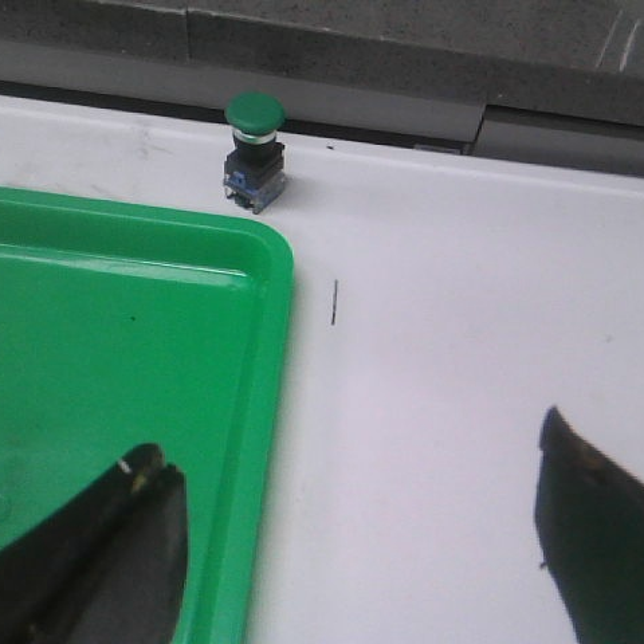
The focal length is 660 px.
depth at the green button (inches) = 16.8
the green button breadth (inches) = 1.5
